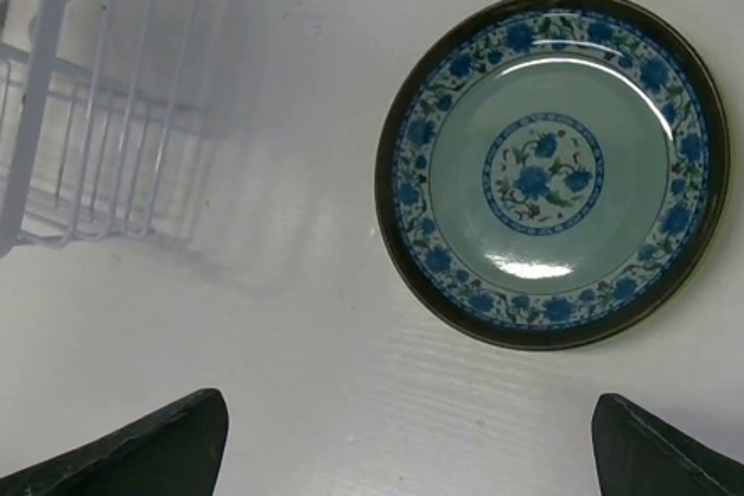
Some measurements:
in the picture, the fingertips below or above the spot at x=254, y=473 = above
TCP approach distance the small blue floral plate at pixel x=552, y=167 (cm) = 15.4
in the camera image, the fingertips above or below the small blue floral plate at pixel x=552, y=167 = below
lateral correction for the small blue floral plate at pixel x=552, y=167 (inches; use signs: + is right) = 2.3
